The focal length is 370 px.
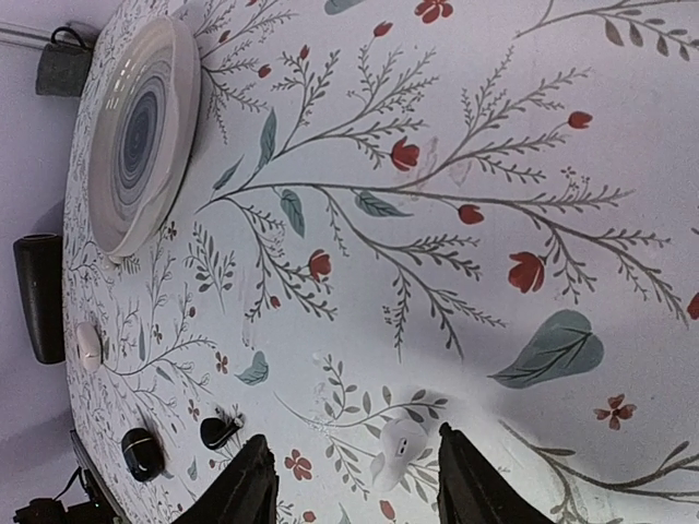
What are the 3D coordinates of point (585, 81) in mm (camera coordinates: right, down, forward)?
(68, -52, 85)

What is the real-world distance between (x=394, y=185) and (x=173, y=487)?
288mm

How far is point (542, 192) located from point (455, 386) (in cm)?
6.5

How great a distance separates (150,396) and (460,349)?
252mm

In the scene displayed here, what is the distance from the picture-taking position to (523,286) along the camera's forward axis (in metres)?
0.099

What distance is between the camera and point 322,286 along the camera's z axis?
0.143 metres

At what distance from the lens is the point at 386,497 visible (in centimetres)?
12.4

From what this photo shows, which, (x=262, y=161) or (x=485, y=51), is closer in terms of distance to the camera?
(x=485, y=51)

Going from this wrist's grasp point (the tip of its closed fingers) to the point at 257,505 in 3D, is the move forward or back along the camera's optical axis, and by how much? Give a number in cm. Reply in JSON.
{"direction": "back", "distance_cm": 1.8}

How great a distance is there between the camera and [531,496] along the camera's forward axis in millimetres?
92

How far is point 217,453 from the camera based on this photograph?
0.192 meters

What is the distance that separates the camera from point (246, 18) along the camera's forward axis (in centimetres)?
18.1

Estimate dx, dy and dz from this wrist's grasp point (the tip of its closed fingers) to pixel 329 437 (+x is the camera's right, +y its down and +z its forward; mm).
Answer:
(-10, 20, 48)

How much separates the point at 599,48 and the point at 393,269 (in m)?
0.099

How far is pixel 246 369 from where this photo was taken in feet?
0.565

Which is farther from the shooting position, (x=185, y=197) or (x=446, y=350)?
(x=185, y=197)

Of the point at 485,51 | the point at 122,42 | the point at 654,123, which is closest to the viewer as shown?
the point at 654,123

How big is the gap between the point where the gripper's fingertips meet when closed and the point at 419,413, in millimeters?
33

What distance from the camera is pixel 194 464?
0.212 metres

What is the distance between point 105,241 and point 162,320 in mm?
90

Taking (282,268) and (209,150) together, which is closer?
(282,268)

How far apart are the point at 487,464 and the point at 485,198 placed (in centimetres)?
7.4

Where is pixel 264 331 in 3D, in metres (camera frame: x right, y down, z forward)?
(-0.039, 0.032, 0.163)

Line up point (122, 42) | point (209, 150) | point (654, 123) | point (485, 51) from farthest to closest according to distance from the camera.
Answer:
point (122, 42) > point (209, 150) > point (485, 51) > point (654, 123)

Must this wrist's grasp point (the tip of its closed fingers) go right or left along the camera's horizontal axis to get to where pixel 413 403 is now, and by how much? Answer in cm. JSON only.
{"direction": "right", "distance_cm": 2.0}

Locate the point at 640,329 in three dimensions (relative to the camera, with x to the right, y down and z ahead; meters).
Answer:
(0.078, 0.019, 0.078)

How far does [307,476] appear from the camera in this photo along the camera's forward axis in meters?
0.149
